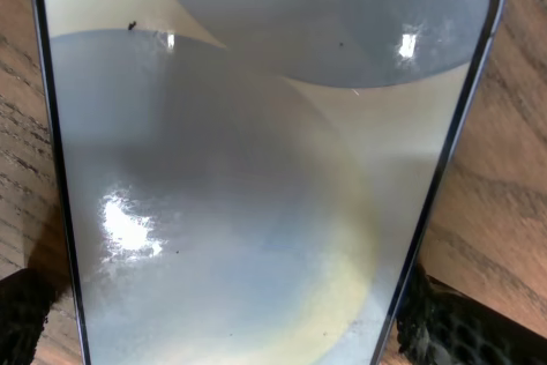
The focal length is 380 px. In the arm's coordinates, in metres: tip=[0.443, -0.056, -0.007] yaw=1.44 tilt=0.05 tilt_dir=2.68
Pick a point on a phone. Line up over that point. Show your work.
Phone: at (261, 71)
Where the gripper would land: (223, 290)
Error right in the image: about 0.006 m
Error up in the image: about 0.057 m
Image right, in the arm's axes = (cos(yaw), sin(yaw)) = (cos(1.44), sin(1.44)) = (0.130, 0.991)
Image up, in the arm's axes = (-sin(yaw), cos(yaw)) = (-0.991, 0.130)
Move = error right * image right + error up * image up = 0.006 * (0.130, 0.991) + 0.057 * (-0.991, 0.130) = (-0.056, 0.013) m
Goal = tip + move = (0.443, -0.056) + (-0.056, 0.013) = (0.387, -0.043) m
Distance to move = sqrt((-0.056)^2 + 0.013^2) = 0.057 m
Lined up before moving (within 0.02 m)? 0.057 >= 0.02, so no
